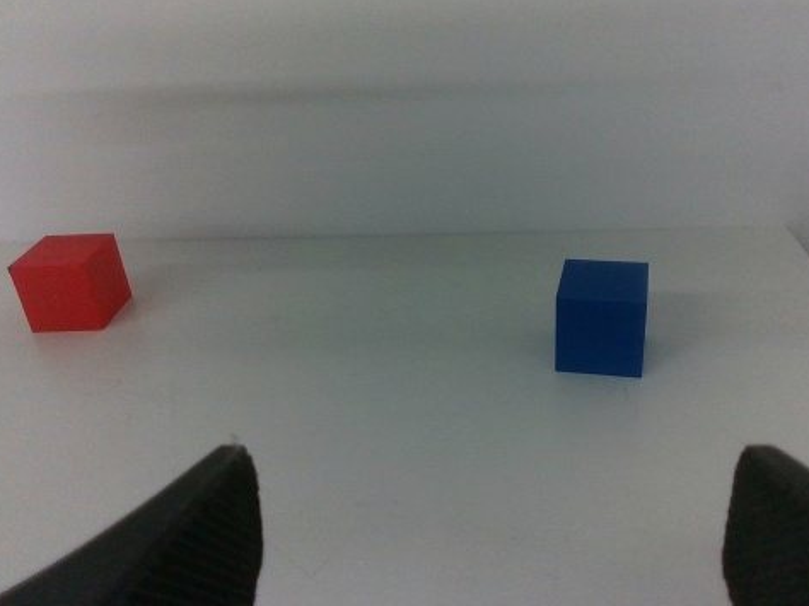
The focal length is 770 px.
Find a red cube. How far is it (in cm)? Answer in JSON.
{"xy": [67, 273], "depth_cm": 50.9}
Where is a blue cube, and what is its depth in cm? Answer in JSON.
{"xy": [601, 287], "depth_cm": 44.0}
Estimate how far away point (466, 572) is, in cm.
32.7
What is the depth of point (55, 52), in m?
0.61
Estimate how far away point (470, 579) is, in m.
0.33
